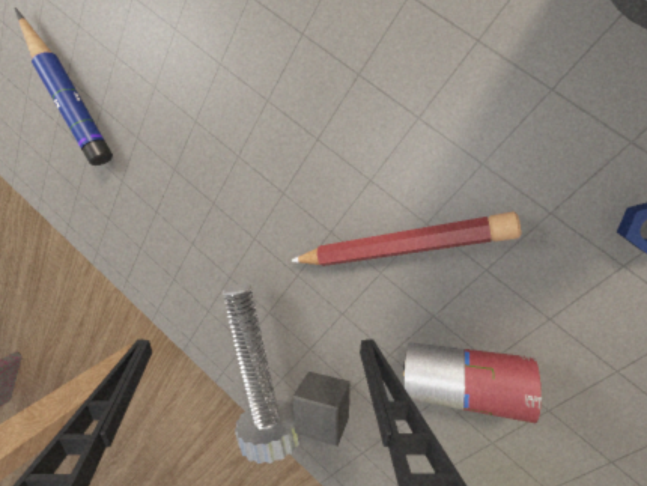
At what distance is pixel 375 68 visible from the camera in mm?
154

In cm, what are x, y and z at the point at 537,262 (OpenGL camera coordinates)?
(8.6, -0.8, -15.3)

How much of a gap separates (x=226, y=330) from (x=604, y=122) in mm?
204

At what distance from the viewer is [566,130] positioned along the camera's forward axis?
0.458ft

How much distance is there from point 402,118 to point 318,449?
19.6 centimetres

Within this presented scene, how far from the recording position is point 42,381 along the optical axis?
1.86 m

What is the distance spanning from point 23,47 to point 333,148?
0.22m

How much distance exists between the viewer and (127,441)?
5.648 ft

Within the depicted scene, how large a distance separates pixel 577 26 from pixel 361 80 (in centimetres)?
7.3

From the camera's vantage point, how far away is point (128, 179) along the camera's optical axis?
0.21 meters

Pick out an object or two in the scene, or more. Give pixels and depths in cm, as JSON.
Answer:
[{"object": "cube", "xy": [321, 408], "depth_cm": 17.7}, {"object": "battery", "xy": [474, 381], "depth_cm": 14.8}, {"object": "bolt", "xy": [267, 422], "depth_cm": 19.2}, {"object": "pencil", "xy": [417, 239], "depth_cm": 15.6}, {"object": "marker", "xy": [65, 97], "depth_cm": 19.6}]

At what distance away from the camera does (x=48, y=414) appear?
43.89 inches

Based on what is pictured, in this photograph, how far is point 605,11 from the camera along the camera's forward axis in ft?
0.42

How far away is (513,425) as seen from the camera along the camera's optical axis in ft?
0.57

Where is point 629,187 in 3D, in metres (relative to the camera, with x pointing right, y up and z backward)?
(0.107, 0.019, -0.138)
